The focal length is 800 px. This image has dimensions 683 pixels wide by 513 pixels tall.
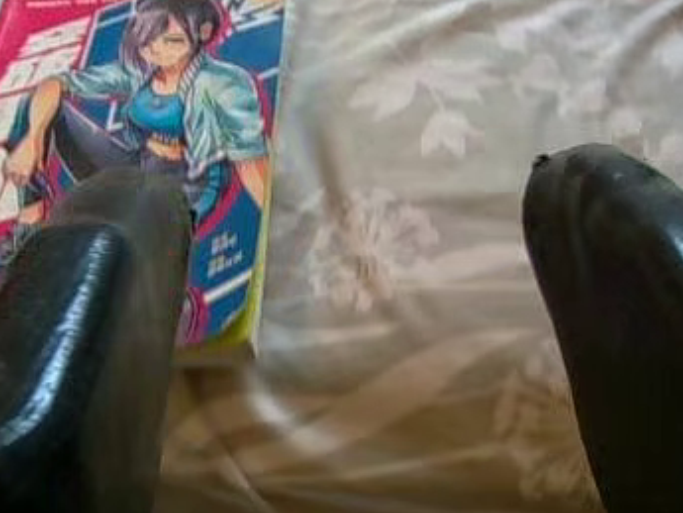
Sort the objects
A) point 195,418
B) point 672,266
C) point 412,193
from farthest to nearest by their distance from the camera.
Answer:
point 412,193, point 195,418, point 672,266

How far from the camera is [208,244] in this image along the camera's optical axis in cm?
31.7

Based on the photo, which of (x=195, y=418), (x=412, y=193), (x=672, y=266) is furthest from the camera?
(x=412, y=193)

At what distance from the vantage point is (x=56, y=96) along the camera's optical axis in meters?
0.376

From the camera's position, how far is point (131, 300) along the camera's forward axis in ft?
0.226

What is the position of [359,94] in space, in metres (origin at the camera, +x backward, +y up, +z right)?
(-0.392, 0.080, 0.008)

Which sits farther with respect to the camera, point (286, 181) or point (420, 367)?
point (286, 181)

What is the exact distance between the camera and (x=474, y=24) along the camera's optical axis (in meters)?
0.423

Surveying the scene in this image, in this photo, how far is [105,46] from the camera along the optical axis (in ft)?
1.288

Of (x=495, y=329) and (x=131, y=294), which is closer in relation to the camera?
(x=131, y=294)

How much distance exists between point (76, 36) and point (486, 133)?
20.9 cm

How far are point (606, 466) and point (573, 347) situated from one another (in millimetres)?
14

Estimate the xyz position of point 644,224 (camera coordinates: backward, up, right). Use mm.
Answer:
(-72, 3, 28)

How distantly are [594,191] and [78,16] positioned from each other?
1.251 ft

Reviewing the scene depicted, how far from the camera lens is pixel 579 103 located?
1.276ft

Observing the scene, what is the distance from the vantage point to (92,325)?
63 mm

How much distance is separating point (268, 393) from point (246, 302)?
4.4 centimetres

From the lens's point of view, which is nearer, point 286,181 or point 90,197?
point 90,197

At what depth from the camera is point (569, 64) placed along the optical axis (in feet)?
1.330

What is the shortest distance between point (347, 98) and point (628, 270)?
1.078ft

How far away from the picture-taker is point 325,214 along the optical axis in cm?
35.0

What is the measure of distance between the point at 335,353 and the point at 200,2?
199 mm

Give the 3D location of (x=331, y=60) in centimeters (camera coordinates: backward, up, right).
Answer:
(-40.5, 10.0, -0.6)
